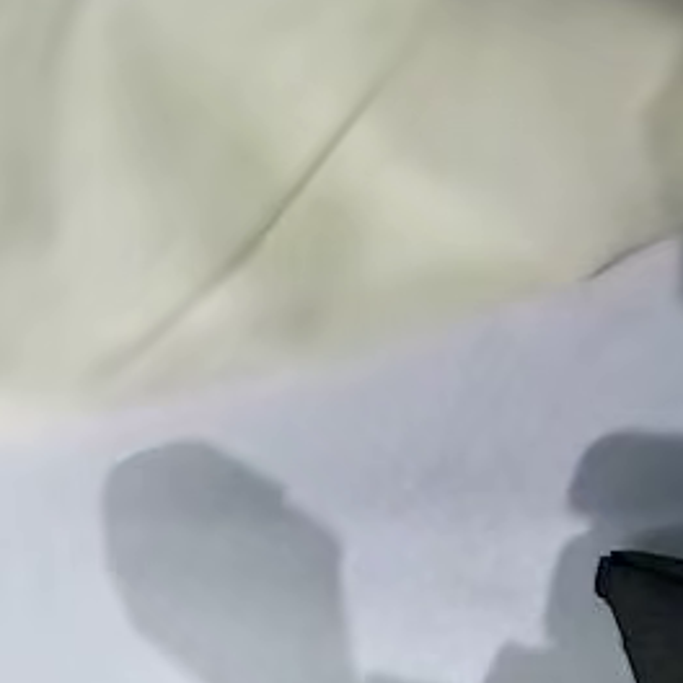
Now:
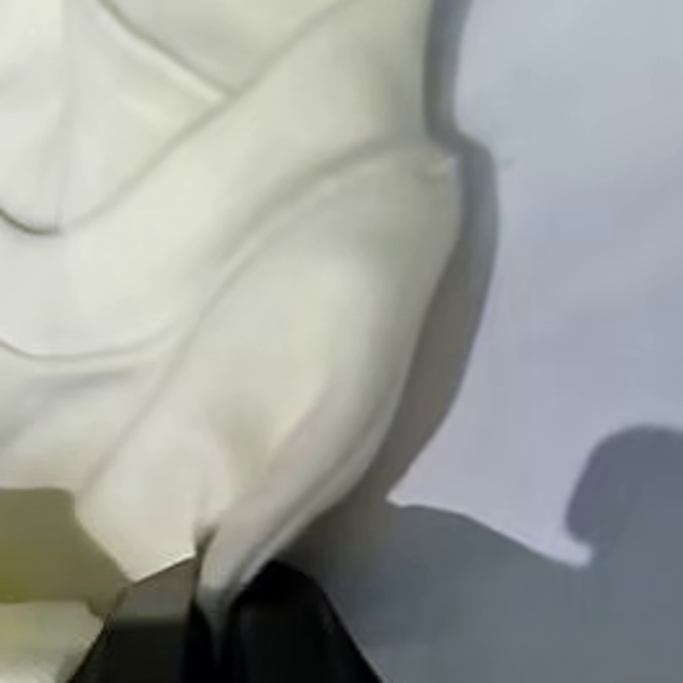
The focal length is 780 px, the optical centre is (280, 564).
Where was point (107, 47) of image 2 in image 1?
out of view
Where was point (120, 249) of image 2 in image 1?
out of view
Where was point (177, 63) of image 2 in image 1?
out of view
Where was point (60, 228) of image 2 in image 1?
out of view
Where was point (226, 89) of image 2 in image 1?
out of view
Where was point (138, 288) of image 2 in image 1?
out of view
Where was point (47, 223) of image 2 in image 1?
out of view
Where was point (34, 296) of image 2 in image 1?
out of view
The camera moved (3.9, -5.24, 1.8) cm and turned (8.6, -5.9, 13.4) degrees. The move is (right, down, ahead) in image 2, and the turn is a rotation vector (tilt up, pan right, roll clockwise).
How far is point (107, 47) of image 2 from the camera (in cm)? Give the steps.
In image 1: out of view, so can't triangulate
Depth by eye: about 12.1 cm
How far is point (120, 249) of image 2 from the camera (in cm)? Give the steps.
In image 1: out of view, so can't triangulate
Depth by eye: about 11.7 cm
